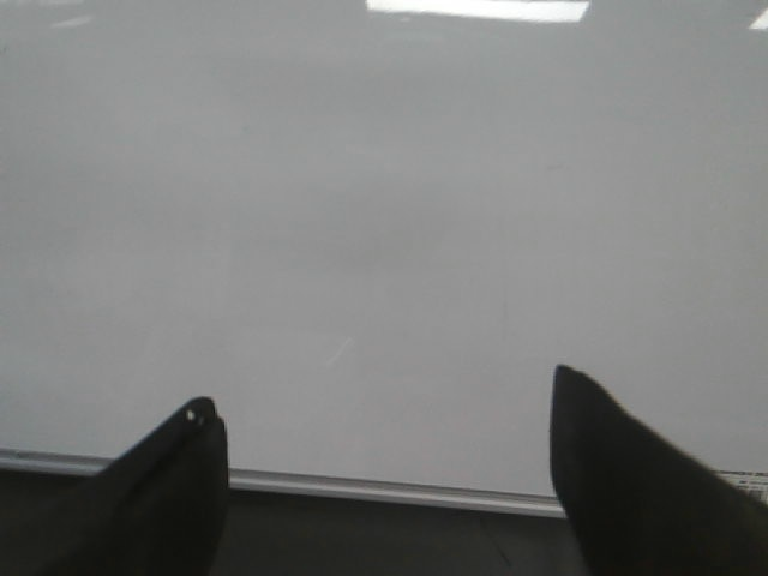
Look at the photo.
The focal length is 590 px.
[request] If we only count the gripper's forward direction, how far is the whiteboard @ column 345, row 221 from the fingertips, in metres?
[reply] 0.261 m
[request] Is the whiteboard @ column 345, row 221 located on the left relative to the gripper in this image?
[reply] yep
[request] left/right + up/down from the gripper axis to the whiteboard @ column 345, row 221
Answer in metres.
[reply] 0.027 m left and 0.028 m down
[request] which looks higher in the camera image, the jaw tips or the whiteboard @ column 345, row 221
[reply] the whiteboard @ column 345, row 221
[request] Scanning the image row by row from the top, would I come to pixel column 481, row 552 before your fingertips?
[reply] nope
